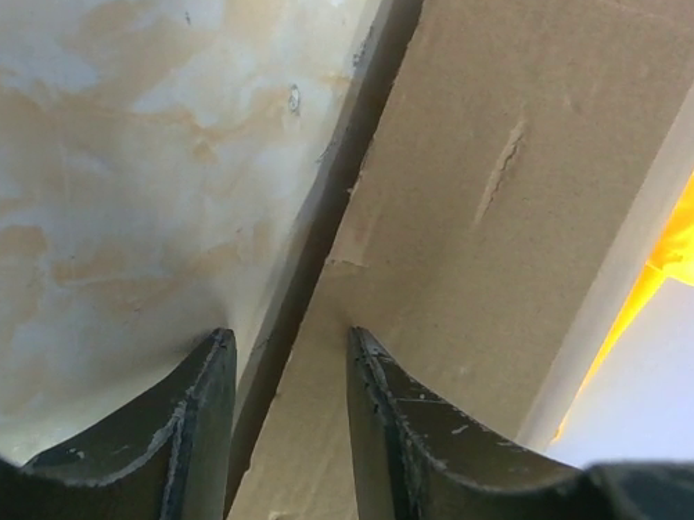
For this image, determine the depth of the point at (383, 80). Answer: The camera is 161 mm from the point at (383, 80).
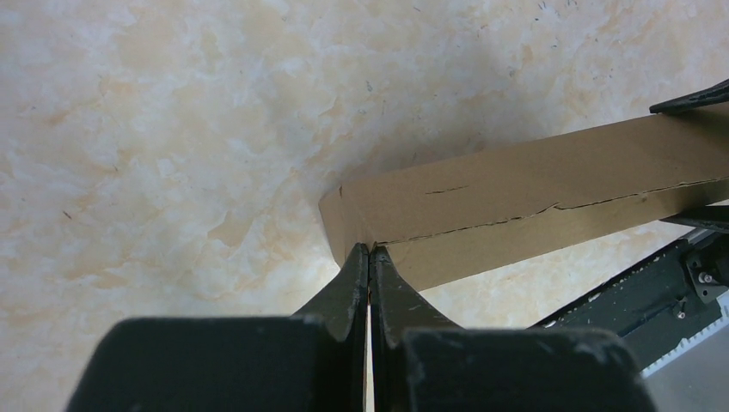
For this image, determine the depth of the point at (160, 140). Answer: The camera is 325 mm from the point at (160, 140).
